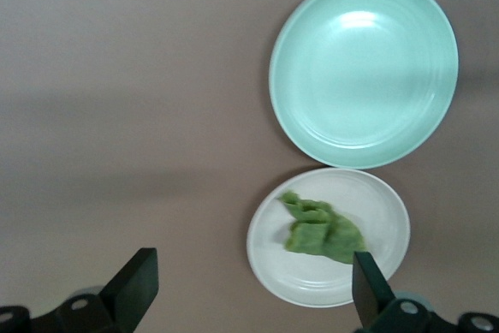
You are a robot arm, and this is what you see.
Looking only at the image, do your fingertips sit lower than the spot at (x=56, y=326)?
No.
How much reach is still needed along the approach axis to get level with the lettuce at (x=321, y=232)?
218 mm from the fingertips.
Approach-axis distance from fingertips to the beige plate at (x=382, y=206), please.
239 mm in the pointing direction.
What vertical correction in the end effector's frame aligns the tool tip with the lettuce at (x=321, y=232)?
The TCP, moving up or down in the tool frame to center on the lettuce at (x=321, y=232), needs to go 63 mm down.
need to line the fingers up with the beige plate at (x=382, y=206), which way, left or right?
My answer: right.
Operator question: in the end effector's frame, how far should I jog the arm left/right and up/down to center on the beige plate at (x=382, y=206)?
The gripper should go 139 mm right and 39 mm down.
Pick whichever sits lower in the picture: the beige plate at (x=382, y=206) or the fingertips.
In the picture, the fingertips appear lower than the beige plate at (x=382, y=206).
